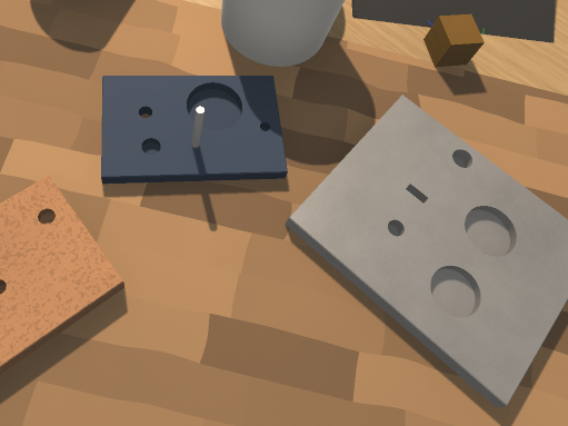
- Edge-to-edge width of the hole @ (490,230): 3.0 centimeters
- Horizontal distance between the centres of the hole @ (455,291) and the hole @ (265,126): 13.4 centimeters
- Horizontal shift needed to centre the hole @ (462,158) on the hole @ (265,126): 11.7 centimeters
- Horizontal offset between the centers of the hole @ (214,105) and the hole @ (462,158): 14.8 centimeters
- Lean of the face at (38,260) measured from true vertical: 90°
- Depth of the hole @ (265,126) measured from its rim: 0.6 centimeters
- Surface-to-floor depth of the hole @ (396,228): 0.8 centimeters
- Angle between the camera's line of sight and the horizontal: 65°
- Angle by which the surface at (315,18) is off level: 87°
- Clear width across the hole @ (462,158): 1.2 centimeters
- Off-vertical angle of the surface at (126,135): 90°
